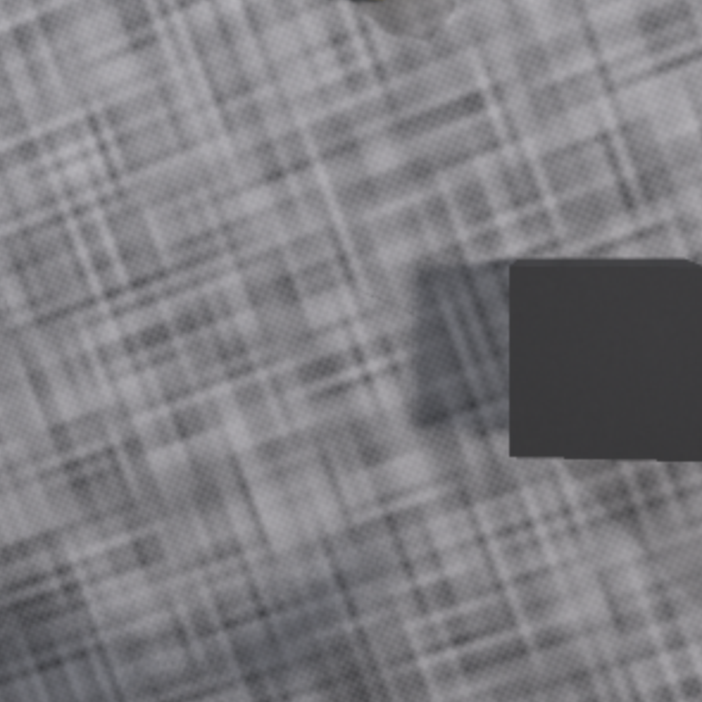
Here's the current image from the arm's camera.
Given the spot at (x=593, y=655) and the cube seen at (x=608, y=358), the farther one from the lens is the spot at (x=593, y=655).
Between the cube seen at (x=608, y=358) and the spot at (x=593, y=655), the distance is 10.0 cm.
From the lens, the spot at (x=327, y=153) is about 27.8 cm away.
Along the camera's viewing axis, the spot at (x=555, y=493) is 27.7 cm out.
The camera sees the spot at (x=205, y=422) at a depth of 29.6 cm.
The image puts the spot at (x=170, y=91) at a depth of 28.5 cm.
